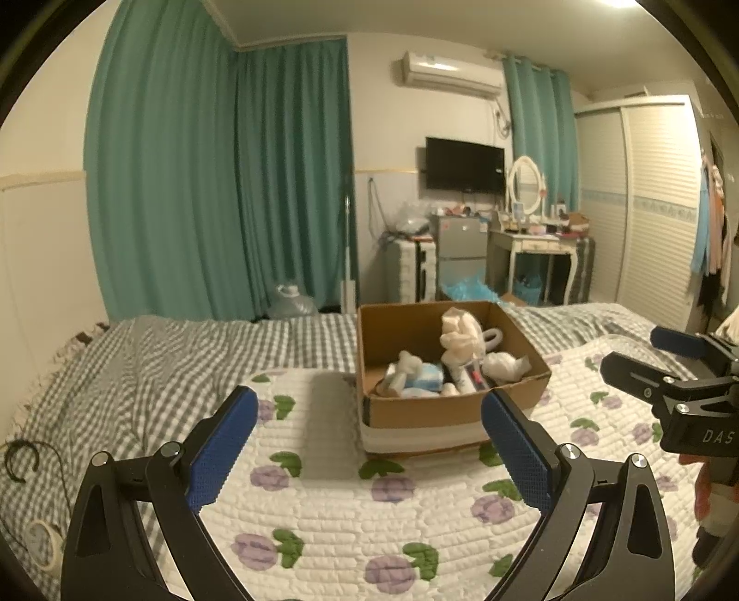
Of the open cardboard box at 457,407 and the bed stand green curtains at 222,185, the shallower in depth is the open cardboard box.
The range from the camera to the grey checked blanket at 153,365 is 401 mm.
The camera sees the spot at pixel 347,383 at a depth of 425 mm.
Comparing the spot at pixel 464,429 and the spot at pixel 340,172, the more distant object is the spot at pixel 340,172.
Of the spot at pixel 372,443 and the spot at pixel 482,281, the one nearer the lens is the spot at pixel 372,443.
The image puts the spot at pixel 536,150 at a depth of 1949 mm.
Looking through the camera, the spot at pixel 499,126 is about 1938 mm away.
The Euclidean distance from the open cardboard box at 457,407 to the grey checked blanket at 153,365 measures 494 mm.
